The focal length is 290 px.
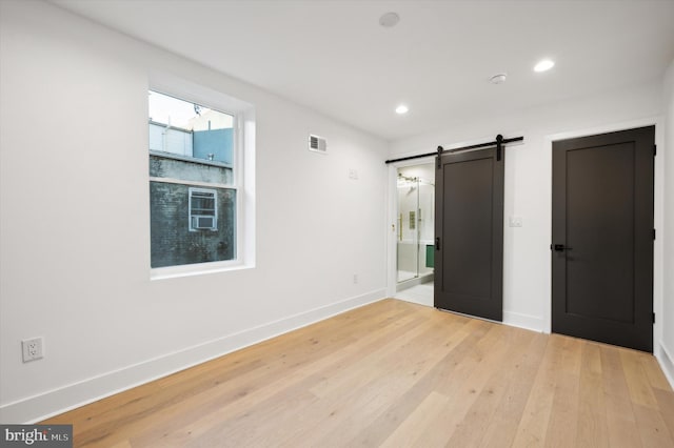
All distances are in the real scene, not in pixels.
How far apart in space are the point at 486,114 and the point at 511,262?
73.2 inches

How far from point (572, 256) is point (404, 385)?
2.40 m

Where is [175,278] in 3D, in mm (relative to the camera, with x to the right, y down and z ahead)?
(-1336, 448, 2395)

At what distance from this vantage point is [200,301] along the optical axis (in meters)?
2.54

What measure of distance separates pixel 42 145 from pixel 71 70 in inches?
21.2

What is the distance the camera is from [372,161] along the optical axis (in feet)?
14.7

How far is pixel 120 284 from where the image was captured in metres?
2.11

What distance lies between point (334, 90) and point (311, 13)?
1130 mm

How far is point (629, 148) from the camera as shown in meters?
2.83

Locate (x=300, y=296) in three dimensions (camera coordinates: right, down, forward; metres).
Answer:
(-0.43, 0.85, 3.41)

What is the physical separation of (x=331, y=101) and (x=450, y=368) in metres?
2.93

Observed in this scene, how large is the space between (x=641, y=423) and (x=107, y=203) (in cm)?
376

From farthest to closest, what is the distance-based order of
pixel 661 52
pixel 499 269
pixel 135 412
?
pixel 499 269
pixel 661 52
pixel 135 412

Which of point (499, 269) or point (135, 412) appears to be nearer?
point (135, 412)

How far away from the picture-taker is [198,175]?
2699mm

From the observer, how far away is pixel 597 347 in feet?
9.43

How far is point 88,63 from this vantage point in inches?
78.2

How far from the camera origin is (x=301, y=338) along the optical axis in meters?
3.08

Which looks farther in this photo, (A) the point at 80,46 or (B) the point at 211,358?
(B) the point at 211,358

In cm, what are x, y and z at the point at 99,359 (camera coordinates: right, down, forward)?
(-167, 95, 203)

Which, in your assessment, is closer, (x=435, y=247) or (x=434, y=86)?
(x=434, y=86)

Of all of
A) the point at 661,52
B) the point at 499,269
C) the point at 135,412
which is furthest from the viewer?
the point at 499,269

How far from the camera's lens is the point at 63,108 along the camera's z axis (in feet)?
6.21
